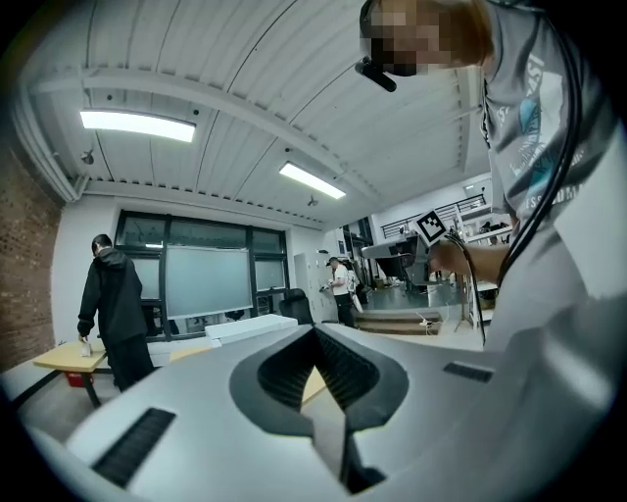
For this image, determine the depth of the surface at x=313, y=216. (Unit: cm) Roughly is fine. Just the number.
403
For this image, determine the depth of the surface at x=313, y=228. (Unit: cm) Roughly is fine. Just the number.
423
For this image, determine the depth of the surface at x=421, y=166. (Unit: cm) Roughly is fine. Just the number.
224
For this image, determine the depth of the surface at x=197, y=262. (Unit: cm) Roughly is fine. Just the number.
234
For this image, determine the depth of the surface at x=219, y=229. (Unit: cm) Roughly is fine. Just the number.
283
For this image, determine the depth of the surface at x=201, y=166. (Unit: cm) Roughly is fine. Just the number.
163
